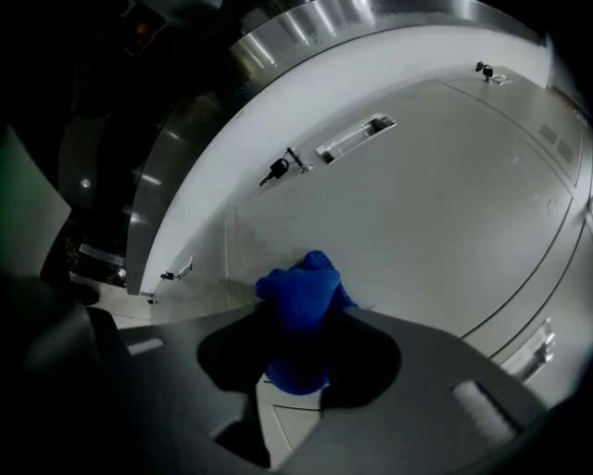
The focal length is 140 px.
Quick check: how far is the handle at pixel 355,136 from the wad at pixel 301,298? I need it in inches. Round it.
~8 inches
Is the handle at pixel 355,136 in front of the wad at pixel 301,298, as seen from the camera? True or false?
false
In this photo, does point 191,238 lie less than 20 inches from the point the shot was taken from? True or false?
true
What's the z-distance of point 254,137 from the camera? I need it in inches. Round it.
~8 inches
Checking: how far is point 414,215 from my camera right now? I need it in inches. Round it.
~4 inches
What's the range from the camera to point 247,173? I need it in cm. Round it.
~27 centimetres
